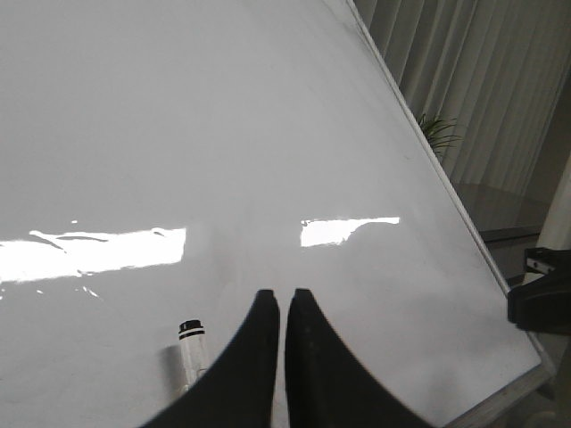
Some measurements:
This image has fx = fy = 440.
how about the black fixture seen at (544, 299), is it farther than 60 centimeters from the camera
Answer yes or no.
No
Please estimate how far the black fixture seen at (544, 299) lies from the board seen at (224, 134). (in centimeters)
29.3 centimeters
What distance is the spot at pixel (340, 193) from the camera at, in centimeters?
47.6 centimeters
